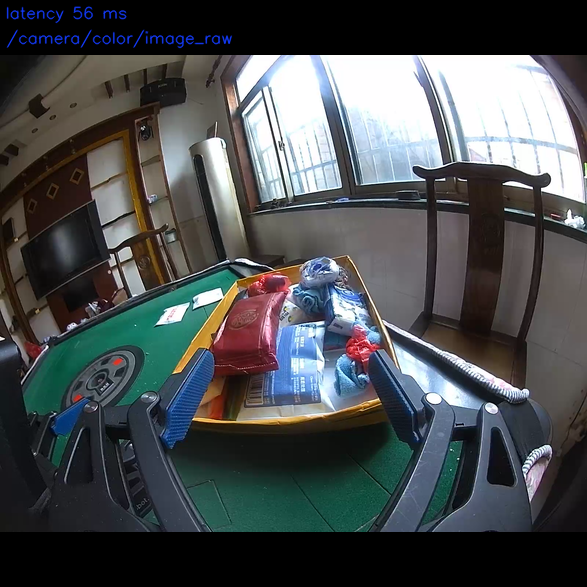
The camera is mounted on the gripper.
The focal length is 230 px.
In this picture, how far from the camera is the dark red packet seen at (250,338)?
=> From the lens, the dark red packet seen at (250,338) is about 23.7cm away.
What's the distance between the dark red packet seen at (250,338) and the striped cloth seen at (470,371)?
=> In the real scene, the dark red packet seen at (250,338) and the striped cloth seen at (470,371) are separated by 24.4cm, point to point.
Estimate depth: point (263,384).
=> Point (263,384) appears at a camera distance of 21.6cm.
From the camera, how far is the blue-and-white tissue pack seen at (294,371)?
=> The depth of the blue-and-white tissue pack seen at (294,371) is 22.1cm.
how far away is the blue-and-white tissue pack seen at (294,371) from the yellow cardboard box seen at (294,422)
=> Going straight from the yellow cardboard box seen at (294,422) to the blue-and-white tissue pack seen at (294,371) covers 6.7cm.
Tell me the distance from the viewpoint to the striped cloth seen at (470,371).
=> Measured from the camera, the striped cloth seen at (470,371) is 17.2cm away.
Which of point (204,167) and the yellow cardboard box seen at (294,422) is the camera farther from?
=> Comparing point (204,167) with the yellow cardboard box seen at (294,422), the object at greater depth is point (204,167).
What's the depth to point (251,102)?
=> The image puts point (251,102) at a depth of 147.4cm.
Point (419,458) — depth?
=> The distance between the lens and point (419,458) is 4.4cm.
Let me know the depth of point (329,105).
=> The camera sees point (329,105) at a depth of 93.2cm.
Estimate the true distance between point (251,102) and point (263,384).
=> The Euclidean distance from point (251,102) to point (263,384) measures 225.3cm.
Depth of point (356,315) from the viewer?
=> The camera depth at point (356,315) is 27.7cm.
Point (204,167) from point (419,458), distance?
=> Point (419,458) lies at a distance from point (204,167) of about 226.2cm.
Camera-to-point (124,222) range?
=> The distance from the camera to point (124,222) is 182.7cm.
